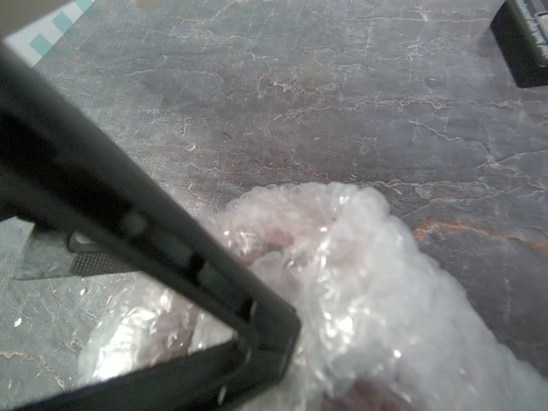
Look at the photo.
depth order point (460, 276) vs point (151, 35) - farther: Point (151, 35).
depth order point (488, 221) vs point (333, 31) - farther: Point (333, 31).
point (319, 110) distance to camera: 21.4 cm.
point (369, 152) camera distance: 19.2 cm.
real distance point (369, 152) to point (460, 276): 9.6 cm.
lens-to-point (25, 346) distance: 18.4 cm.
